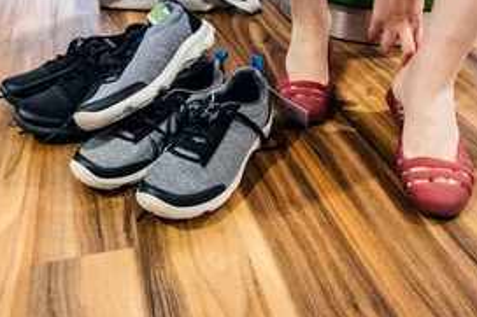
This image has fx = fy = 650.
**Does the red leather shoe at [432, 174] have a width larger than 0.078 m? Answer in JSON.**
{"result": true}

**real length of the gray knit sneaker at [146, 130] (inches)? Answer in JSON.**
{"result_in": 11.1}

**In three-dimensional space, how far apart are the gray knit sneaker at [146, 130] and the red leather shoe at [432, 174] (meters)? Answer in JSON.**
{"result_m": 0.403}

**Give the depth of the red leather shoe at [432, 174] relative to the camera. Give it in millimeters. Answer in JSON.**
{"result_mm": 874}

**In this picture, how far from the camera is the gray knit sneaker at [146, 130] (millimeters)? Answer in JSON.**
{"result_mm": 954}

